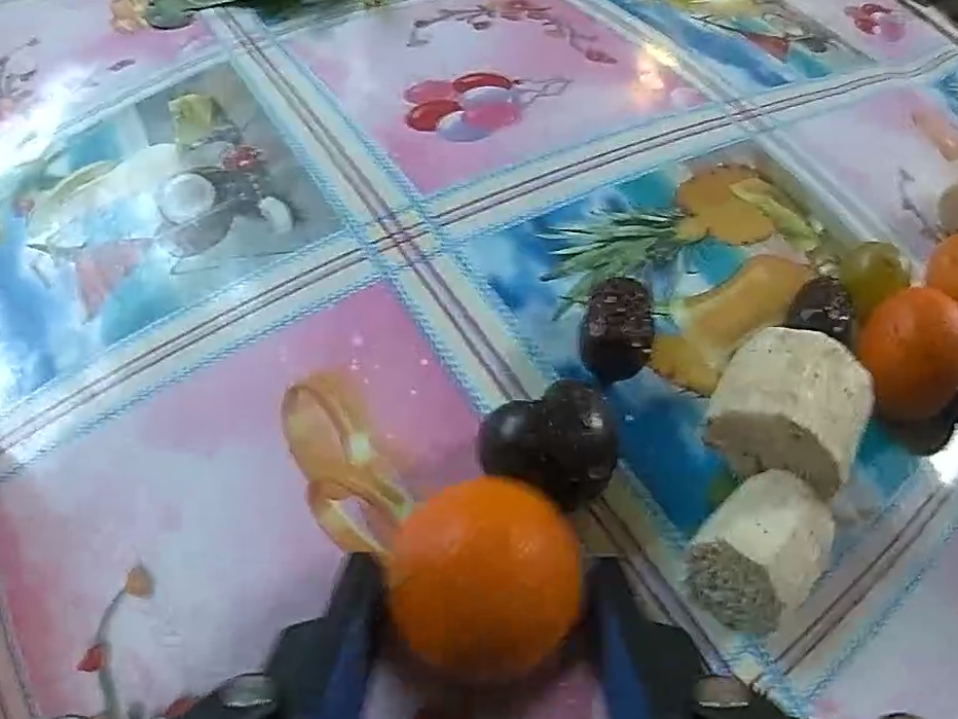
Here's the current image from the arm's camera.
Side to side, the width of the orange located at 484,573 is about 0.03 m.
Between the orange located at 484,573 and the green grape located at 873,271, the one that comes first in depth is the orange.
